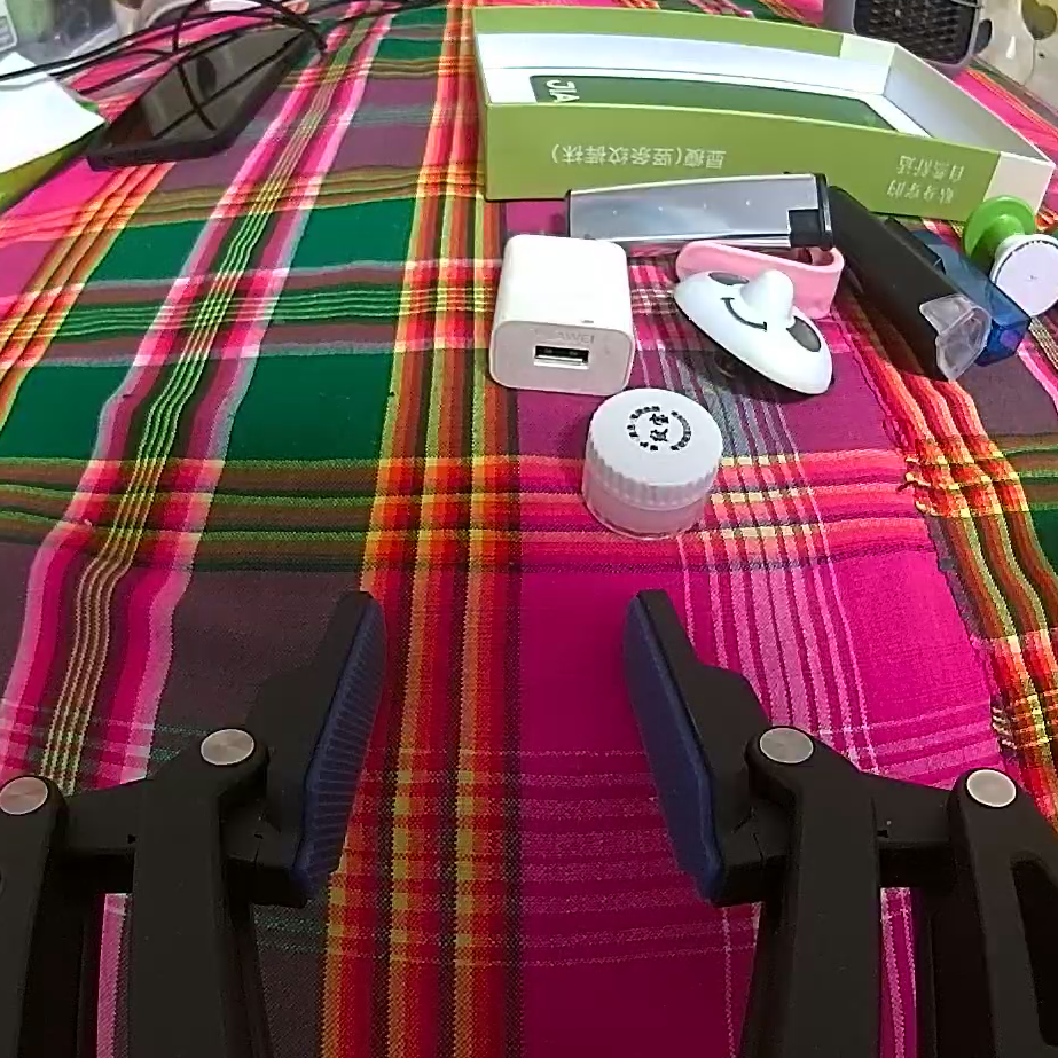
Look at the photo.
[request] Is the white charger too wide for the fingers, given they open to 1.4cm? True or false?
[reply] True.
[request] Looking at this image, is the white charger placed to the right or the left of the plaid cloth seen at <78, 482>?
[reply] right
